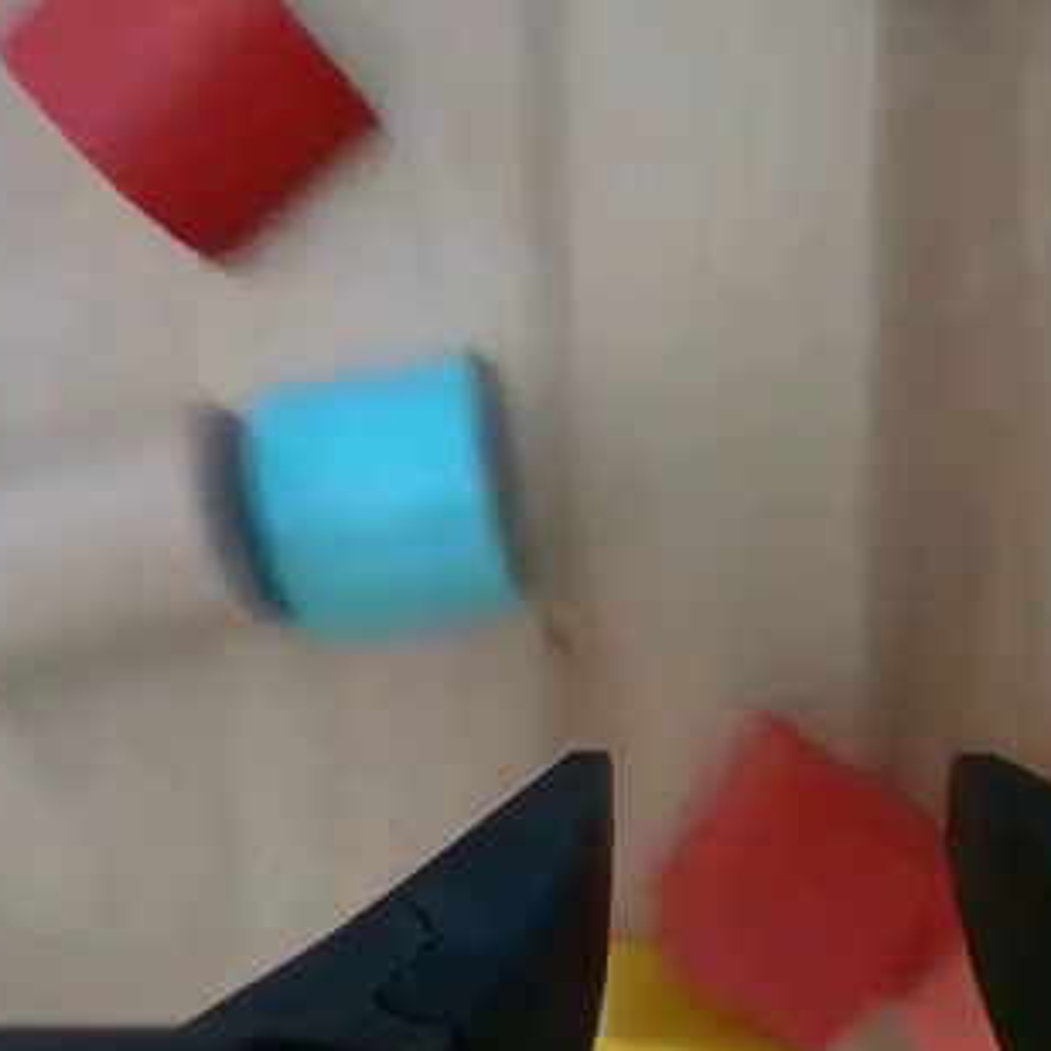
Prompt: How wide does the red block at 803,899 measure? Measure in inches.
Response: That'd be about 1.3 in.

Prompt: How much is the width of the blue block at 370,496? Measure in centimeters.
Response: My estimate is 3.2 cm.

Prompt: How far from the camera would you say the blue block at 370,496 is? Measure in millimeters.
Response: Close to 138 mm.

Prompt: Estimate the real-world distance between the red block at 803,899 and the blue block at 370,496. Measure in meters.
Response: Just about 0.073 m.

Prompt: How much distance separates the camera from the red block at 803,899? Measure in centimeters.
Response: Roughly 13.6 cm from the viewpoint.

